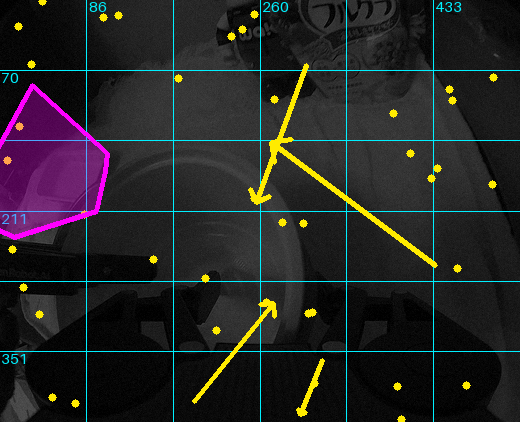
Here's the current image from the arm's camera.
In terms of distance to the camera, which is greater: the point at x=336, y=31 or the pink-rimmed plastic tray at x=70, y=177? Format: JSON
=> {"result": "pink-rimmed plastic tray at x=70, y=177"}
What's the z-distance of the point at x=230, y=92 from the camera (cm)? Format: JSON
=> {"result_cm": 37.5}
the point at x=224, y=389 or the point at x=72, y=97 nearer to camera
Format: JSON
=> {"result": "point at x=224, y=389"}
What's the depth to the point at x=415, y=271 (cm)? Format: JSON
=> {"result_cm": 16.2}
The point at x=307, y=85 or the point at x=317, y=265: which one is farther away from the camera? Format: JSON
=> {"result": "point at x=307, y=85"}
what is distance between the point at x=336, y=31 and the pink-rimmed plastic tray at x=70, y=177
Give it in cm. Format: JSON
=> {"result_cm": 55.0}
